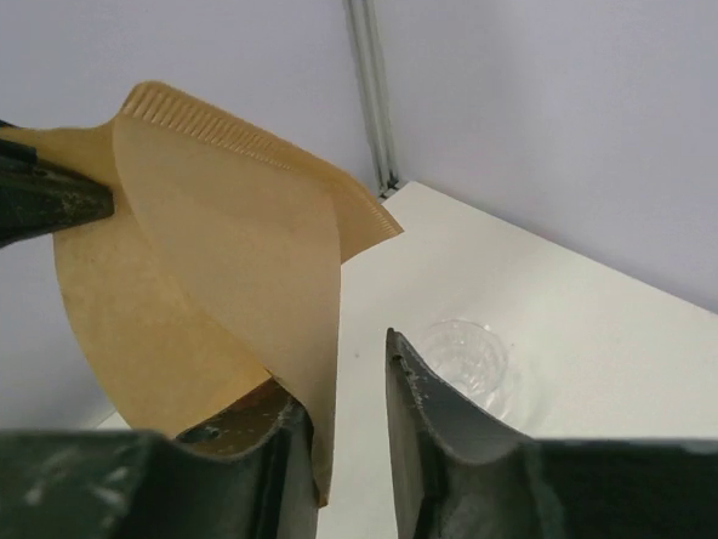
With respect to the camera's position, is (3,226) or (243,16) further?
(243,16)

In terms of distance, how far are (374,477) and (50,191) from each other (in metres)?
0.46

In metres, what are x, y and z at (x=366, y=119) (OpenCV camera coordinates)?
(0.014, -0.254, 0.812)

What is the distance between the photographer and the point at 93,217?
0.469 ft

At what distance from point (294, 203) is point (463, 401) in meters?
0.07

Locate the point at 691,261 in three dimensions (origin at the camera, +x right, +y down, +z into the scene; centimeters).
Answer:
(40.2, -1.0, 55.9)

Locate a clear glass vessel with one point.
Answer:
(467, 358)

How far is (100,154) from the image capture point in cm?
12.8

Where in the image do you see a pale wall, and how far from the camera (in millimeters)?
(588,103), 542 millimeters

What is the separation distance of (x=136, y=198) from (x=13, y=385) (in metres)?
0.63

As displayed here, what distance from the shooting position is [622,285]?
61.7 centimetres

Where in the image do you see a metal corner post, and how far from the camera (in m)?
(370, 79), 0.757 m

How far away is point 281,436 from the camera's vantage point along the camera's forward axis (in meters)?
0.07

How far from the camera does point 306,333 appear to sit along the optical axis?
12.8 centimetres

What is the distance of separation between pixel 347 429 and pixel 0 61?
1.675 ft

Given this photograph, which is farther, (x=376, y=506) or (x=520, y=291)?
(x=520, y=291)

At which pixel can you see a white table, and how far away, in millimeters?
(588, 346), 565 millimeters

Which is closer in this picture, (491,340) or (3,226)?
(3,226)

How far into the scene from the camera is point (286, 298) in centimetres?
12.8

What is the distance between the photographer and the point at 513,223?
29.27 inches

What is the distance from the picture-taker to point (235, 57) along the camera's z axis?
61.3cm
